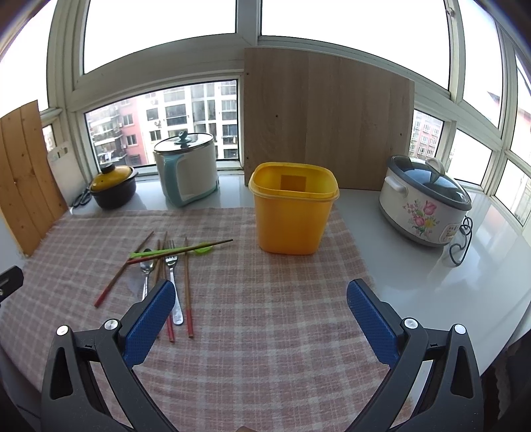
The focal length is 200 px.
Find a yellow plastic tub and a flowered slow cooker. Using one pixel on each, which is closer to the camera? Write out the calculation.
Yellow plastic tub: pixel (295, 197), depth ~ 28.8 cm
Flowered slow cooker: pixel (421, 200), depth ~ 33.7 cm
Compare the depths: 28.8 < 33.7
Closer: yellow plastic tub
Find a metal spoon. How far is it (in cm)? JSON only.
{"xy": [146, 267], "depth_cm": 34.0}
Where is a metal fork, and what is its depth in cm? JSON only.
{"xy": [170, 260], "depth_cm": 36.0}
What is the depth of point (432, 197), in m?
0.309
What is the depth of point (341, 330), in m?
0.257
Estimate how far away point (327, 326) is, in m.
0.264
